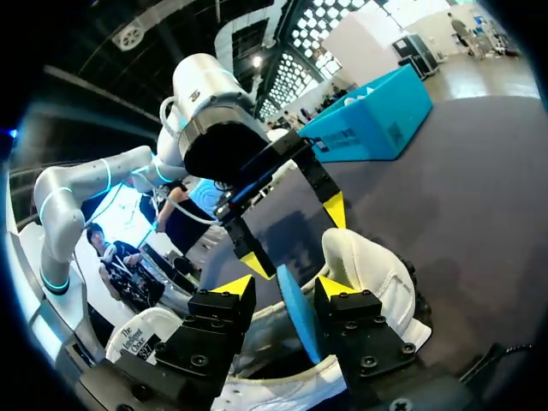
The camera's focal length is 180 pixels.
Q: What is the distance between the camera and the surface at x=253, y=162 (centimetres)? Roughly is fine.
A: Approximately 17 centimetres.
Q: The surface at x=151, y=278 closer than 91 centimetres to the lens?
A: No.
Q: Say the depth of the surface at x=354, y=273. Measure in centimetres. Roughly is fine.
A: Approximately 9 centimetres.
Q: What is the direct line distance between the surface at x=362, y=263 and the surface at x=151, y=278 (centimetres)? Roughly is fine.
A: Approximately 188 centimetres.
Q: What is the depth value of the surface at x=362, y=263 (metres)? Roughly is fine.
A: Approximately 0.09 metres.
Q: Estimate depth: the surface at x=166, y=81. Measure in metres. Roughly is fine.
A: Approximately 3.58 metres.
